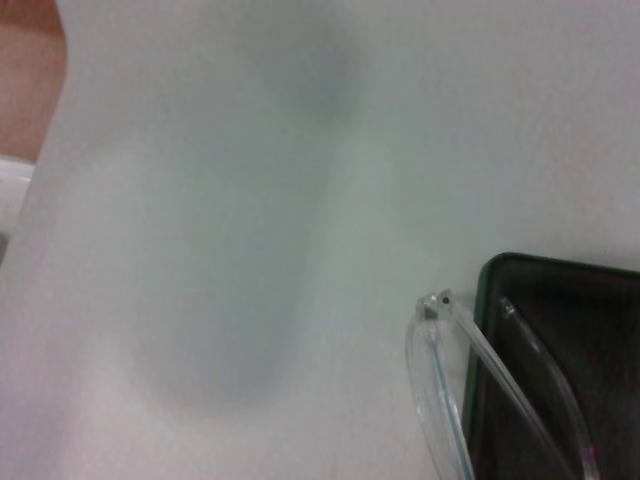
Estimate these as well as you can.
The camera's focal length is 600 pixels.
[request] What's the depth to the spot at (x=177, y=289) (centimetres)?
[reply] 24.6 cm
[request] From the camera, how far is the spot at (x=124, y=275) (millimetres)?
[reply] 246 mm
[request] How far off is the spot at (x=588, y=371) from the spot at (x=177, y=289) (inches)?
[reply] 6.4 in
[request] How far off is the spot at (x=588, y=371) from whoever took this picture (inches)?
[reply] 9.1 in
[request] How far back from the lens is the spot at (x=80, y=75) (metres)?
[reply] 0.262 m
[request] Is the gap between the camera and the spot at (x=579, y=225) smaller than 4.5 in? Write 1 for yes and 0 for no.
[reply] 0
